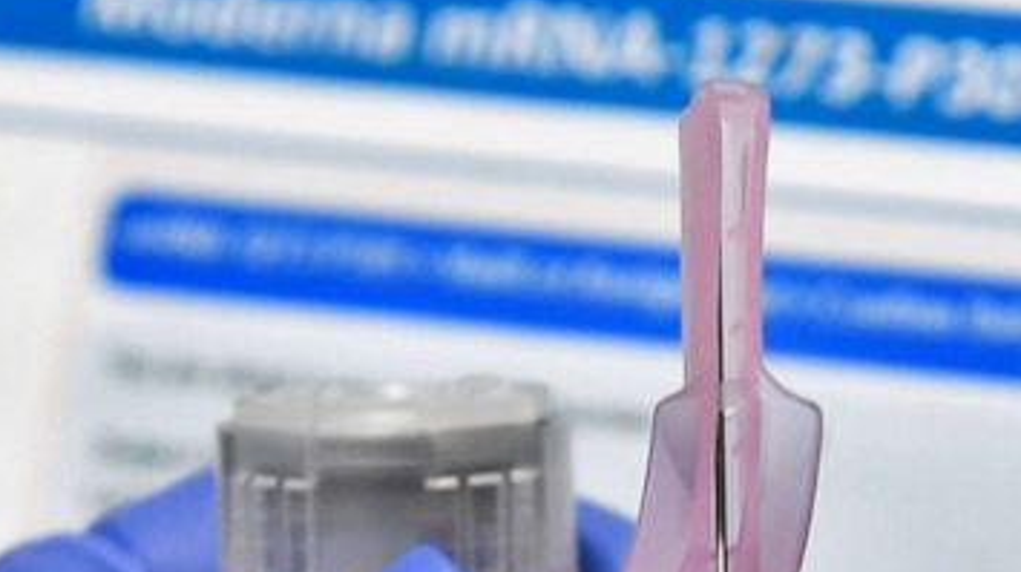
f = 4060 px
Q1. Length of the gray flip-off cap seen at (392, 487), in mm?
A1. About 27 millimetres

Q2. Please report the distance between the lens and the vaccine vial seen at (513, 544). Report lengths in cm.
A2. About 31.7 centimetres

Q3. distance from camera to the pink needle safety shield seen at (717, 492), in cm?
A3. About 29.4 centimetres

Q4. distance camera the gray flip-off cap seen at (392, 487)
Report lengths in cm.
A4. About 31.2 centimetres

